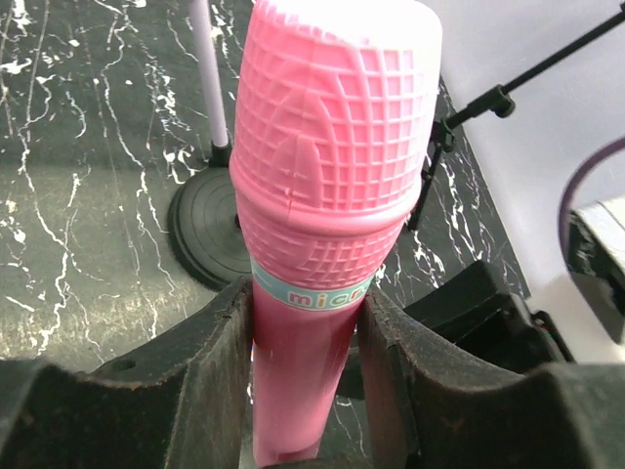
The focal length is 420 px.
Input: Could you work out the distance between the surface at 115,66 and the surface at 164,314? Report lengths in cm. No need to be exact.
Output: Roughly 22 centimeters.
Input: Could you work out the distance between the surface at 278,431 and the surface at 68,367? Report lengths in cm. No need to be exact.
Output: Roughly 17 centimeters.
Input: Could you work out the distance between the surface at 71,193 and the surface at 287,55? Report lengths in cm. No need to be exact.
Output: Roughly 28 centimeters.
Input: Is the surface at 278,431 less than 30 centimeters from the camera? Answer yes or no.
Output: yes
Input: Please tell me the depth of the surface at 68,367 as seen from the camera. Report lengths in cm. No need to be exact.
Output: 26 centimeters from the camera.
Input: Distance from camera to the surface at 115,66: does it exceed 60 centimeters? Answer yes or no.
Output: no
